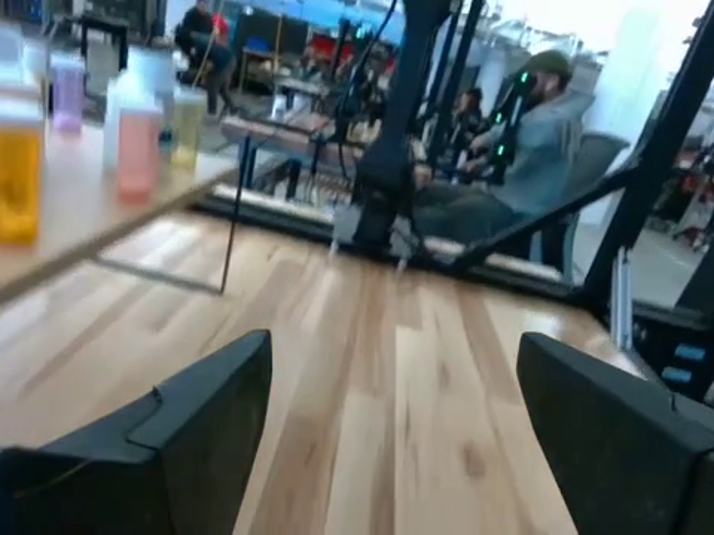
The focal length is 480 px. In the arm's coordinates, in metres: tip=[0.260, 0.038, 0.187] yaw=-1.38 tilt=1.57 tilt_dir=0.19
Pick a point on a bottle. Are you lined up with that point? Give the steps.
Bottle: at (6, 118)
Where the gripper would land if it went straight down: below the picture
Gap right in the picture ~ -0.166 m
Gap up in the picture ~ 0.114 m
Picture right, in the arm's axes = (cos(yaw), sin(yaw)) = (cos(-1.38), sin(-1.38)) = (0.190, -0.982)
Picture up, in the arm's axes = (-sin(yaw), cos(yaw)) = (0.982, 0.190)
Move = gap right * picture right + gap up * picture up = -0.166 * (0.190, -0.982) + 0.114 * (0.982, 0.190) = (0.080, 0.185) m
Target = tip + move = (0.260, 0.038) + (0.080, 0.185) = (0.340, 0.223) m
Length of the move = sqrt(0.080**2 + 0.185**2) = 0.202 m
Lined up (within 0.02 m)? 0.202 >= 0.02, so no
